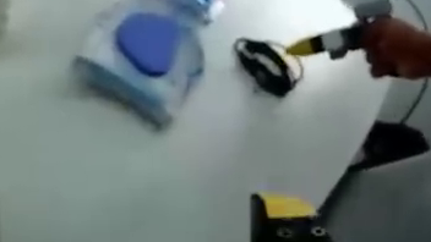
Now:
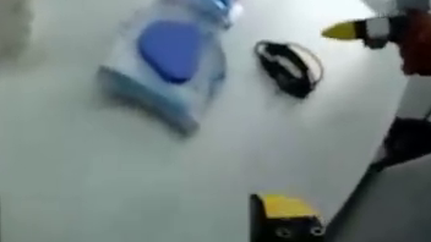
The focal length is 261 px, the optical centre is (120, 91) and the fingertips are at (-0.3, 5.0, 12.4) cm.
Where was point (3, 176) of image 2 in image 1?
out of view
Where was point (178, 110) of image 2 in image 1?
[153, 104]
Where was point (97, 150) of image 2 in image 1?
[71, 142]
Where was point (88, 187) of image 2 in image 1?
[63, 179]
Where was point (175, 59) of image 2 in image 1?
[153, 52]
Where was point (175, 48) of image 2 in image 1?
[153, 41]
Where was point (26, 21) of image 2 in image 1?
[3, 9]
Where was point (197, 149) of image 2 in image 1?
[173, 144]
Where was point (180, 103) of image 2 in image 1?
[156, 96]
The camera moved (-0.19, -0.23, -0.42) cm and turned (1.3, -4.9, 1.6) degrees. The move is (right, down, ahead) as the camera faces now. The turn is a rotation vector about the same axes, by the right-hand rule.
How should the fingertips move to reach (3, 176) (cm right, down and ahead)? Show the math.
Match in image 1: out of view, so can't triangulate
Depth ≈ 17.3 cm
Right of the camera ≈ -8.8 cm
Down from the camera ≈ 6.4 cm
Offset = (right, down, depth) - fingertips = (-8.8, 6.4, 17.3) - (-0.3, 5.0, 12.4) = (-8.5, 1.4, 4.9) cm
If I closed now, would that point be between the fingertips? no
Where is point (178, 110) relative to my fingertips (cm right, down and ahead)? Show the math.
Match in image 1: (153, 104)
Lens distortion: small
With the camera's turn undone = (153, 104) rotated by (-1.3, 4.9, -1.6) degrees = (176, 109)
Shift in x = 176 - 178 = -2 px, too small to triangulate
Depth ≈ 22.5 cm
Right of the camera = (x - centre x) * depth / focal length = (178 - 120) * 22.5 / 261 = 5.0 cm
Down from the camera = (y - centre y) * depth / focal length = (110 - 91) * 22.5 / 261 = 1.6 cm
Offset = (right, down, depth) - fingertips = (5.0, 1.6, 22.5) - (-0.3, 5.0, 12.4) = (5.3, -3.4, 10.1) cm
If I closed now, would that point be between the fingertips? no
